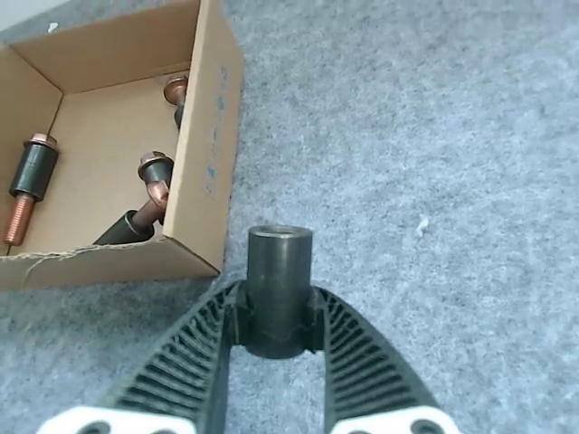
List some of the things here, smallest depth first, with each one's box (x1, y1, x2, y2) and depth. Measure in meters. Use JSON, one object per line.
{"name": "copper bolt with black sleeve", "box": [94, 151, 174, 245], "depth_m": 0.227}
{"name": "copper bolt with black sleeve", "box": [164, 76, 188, 129], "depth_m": 0.254}
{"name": "copper bolt with black sleeve", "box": [4, 133, 59, 246], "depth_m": 0.262}
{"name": "cardboard box", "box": [0, 0, 243, 289], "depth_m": 0.284}

